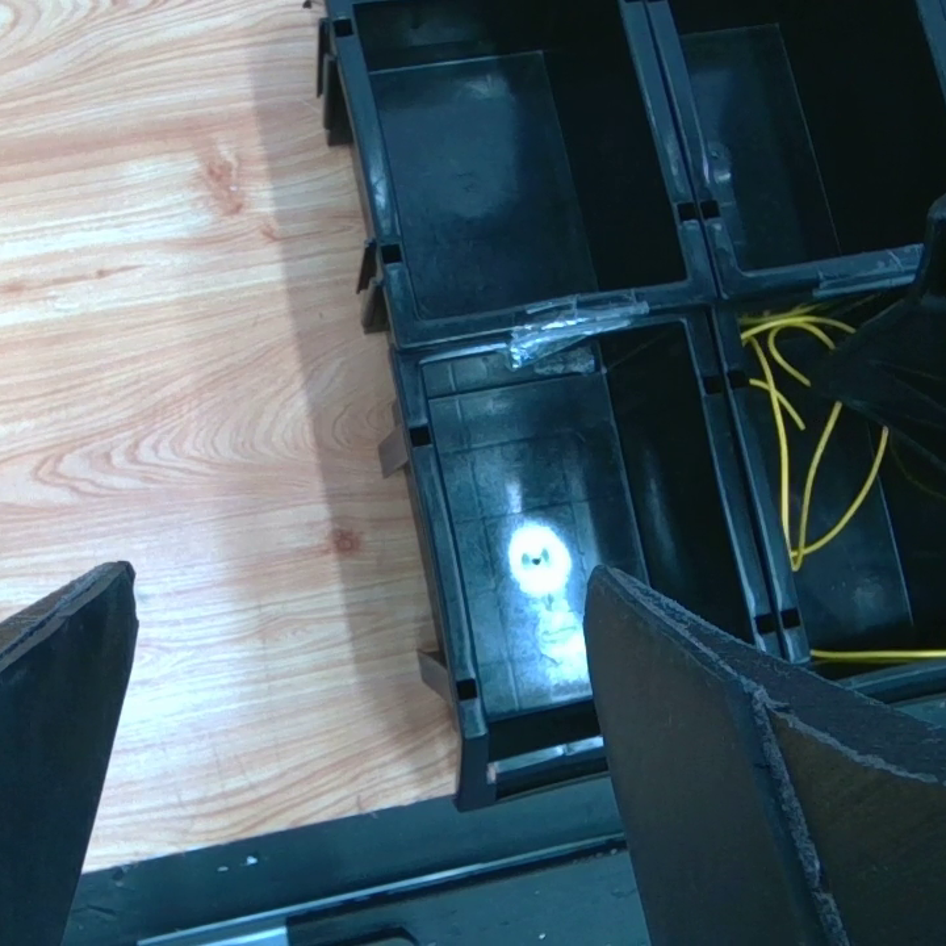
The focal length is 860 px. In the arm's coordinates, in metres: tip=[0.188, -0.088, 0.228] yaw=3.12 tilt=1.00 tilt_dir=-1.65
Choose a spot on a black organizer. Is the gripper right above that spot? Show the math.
Black organizer: at (658, 166)
Where the gripper would land: (319, 586)
Error right in the image ≈ 0.120 m
Error up in the image ≈ 0.155 m
Image right, in the arm's axes = (cos(yaw), sin(yaw)) = (cos(3.12), sin(3.12)) = (-1.000, 0.022)
Image up, in the arm's axes = (-sin(yaw), cos(yaw)) = (-0.022, -1.000)
Move = error right × image right + error up × image up = 0.120 × (-1.000, 0.022) + 0.155 × (-0.022, -1.000) = (-0.123, -0.152) m
Target = tip + move = (0.188, -0.088) + (-0.123, -0.152) = (0.065, -0.240) m
Length of the move = √((-0.123)² + (-0.152)²) = 0.196 m
Lined up (within 0.02 m)? 0.196 ≥ 0.02, so no
